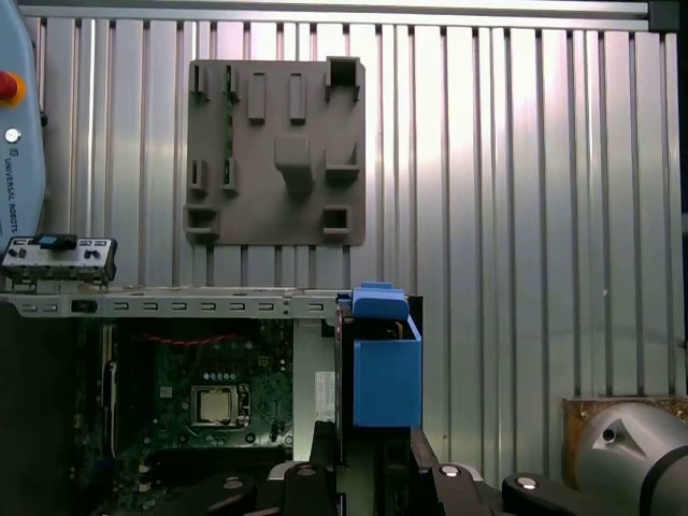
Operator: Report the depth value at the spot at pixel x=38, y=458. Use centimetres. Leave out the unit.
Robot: 40.8
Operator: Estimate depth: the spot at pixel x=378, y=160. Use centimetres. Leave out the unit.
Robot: 50.7
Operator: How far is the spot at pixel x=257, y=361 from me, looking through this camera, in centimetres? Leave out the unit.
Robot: 47.4
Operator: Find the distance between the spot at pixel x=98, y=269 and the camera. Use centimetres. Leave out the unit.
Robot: 35.8
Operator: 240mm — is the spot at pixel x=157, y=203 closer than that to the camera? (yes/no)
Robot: No.
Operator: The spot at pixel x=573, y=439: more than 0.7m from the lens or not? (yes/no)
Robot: No.
